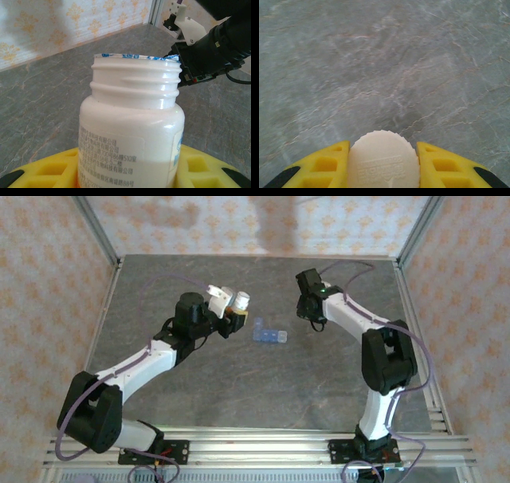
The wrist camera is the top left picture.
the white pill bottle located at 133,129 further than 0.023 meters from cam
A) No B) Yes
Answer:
B
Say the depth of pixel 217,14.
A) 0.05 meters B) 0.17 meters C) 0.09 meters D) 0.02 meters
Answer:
B
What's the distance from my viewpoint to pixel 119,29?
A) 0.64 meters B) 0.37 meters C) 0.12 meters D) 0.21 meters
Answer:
A
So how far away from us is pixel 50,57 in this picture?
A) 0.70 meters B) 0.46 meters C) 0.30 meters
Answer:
B
